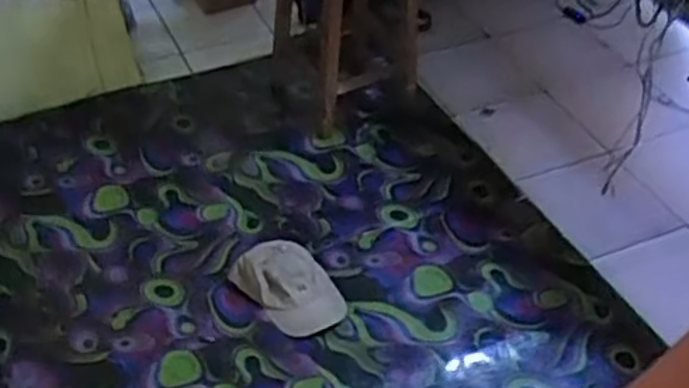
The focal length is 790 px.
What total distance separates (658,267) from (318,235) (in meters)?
0.782

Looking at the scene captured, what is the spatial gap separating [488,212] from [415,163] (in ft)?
0.797

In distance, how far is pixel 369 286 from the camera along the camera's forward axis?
1.761m

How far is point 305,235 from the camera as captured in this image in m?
1.888

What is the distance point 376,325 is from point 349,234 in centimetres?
28.4

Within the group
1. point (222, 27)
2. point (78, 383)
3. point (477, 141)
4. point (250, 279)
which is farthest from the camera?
point (222, 27)

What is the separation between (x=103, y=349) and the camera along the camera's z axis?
1.588 metres

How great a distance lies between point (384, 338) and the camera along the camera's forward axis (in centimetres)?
165.7

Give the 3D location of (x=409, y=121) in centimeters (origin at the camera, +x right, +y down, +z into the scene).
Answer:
(17.4, -19.1, 222.1)

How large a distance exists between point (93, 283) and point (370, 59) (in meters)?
1.150

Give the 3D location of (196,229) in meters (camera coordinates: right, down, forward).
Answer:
(-0.357, 0.088, 1.875)

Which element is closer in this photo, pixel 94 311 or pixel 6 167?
pixel 94 311

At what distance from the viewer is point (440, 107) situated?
2.273 meters

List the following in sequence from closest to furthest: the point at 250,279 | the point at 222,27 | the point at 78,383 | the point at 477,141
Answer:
the point at 78,383 < the point at 250,279 < the point at 477,141 < the point at 222,27

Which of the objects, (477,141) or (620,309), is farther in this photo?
(477,141)

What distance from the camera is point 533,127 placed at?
221.7 cm

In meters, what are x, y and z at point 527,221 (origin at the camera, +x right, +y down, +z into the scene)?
(0.442, 0.073, 1.963)

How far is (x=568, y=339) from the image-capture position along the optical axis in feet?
5.543

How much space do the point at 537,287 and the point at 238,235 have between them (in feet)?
2.300

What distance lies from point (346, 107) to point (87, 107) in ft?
2.316

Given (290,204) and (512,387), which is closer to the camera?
(512,387)

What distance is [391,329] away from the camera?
1672 mm

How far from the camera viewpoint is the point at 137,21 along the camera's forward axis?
2.390m
